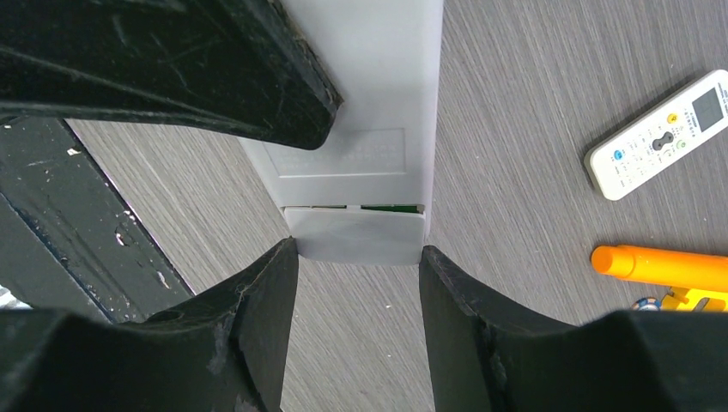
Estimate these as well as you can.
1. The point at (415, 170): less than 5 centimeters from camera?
No.
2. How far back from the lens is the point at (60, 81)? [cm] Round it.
6 centimeters.
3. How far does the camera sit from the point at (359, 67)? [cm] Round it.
8 centimeters.
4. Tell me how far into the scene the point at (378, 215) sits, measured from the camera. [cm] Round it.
12 centimeters.
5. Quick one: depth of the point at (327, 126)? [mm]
80 millimeters.
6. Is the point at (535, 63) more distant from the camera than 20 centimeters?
Yes.
